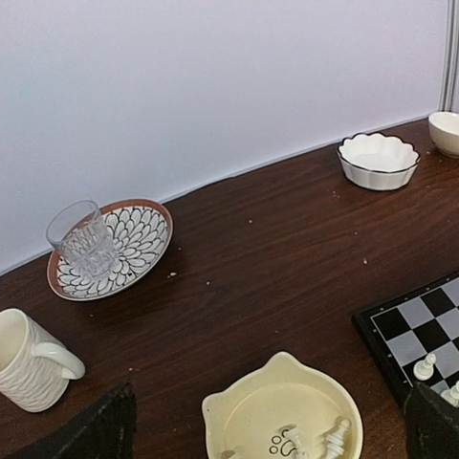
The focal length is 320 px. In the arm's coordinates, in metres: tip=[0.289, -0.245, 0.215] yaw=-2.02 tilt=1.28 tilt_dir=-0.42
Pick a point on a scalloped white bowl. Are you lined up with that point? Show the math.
Scalloped white bowl: pixel (248, 416)
Where the gripper would land if it went straight down: below the image
Offset right in the image ≈ -0.040 m
Offset up in the image ≈ 0.056 m
Image right, in the arm's axes = (cos(yaw), sin(yaw)) = (cos(-2.02), sin(-2.02)) = (-0.434, -0.901)
Image up, in the arm's axes = (-sin(yaw), cos(yaw)) = (0.901, -0.434)
Move = offset right × image right + offset up × image up = -0.040 × (-0.434, -0.901) + 0.056 × (0.901, -0.434) = (0.068, 0.012) m
New position = tip + move = (0.289, -0.245) + (0.068, 0.012) = (0.357, -0.233) m
Length of the move = √(0.068² + 0.012²) = 0.069 m
Lined up (within 0.02 m)? 0.069 ≥ 0.02, so no
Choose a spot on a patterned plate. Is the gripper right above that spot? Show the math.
Patterned plate: pixel (140, 224)
Where the gripper would land if it went straight down: below the image
Offset right in the image ≈ -0.230 m
Offset up in the image ≈ 0.343 m
Image right, in the arm's axes = (cos(yaw), sin(yaw)) = (cos(-2.02), sin(-2.02)) = (-0.434, -0.901)
Image up, in the arm's axes = (-sin(yaw), cos(yaw)) = (0.901, -0.434)
Move = offset right × image right + offset up × image up = -0.230 × (-0.434, -0.901) + 0.343 × (0.901, -0.434) = (0.409, 0.058) m
New position = tip + move = (0.289, -0.245) + (0.409, 0.058) = (0.698, -0.187) m
Length of the move = √(0.409² + 0.058²) = 0.413 m
Lined up (within 0.02 m)? 0.413 ≥ 0.02, so no
